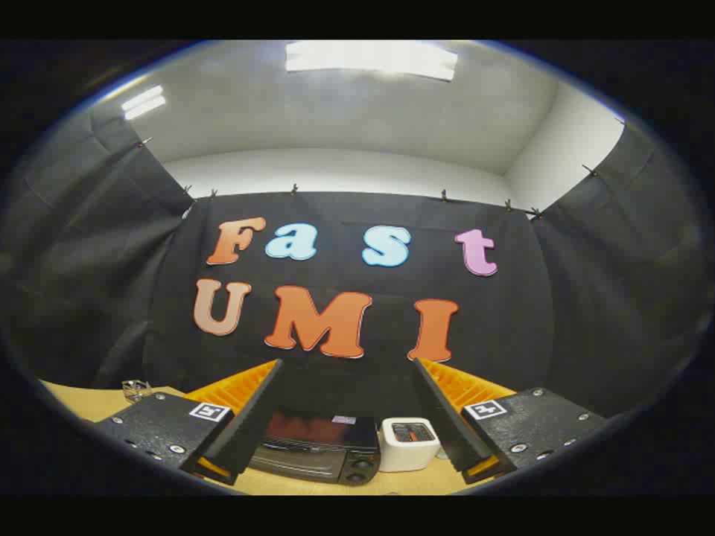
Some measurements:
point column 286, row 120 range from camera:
153 cm
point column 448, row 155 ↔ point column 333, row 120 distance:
107 cm
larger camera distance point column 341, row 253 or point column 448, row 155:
Point column 448, row 155
